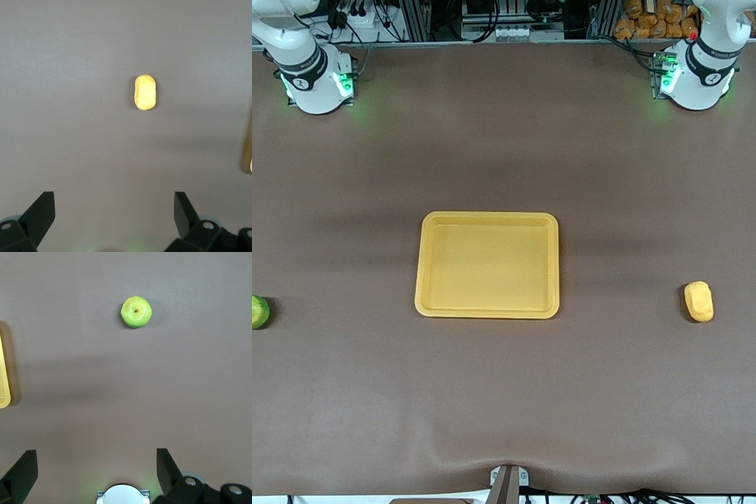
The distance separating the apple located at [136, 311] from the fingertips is 42.4 cm.
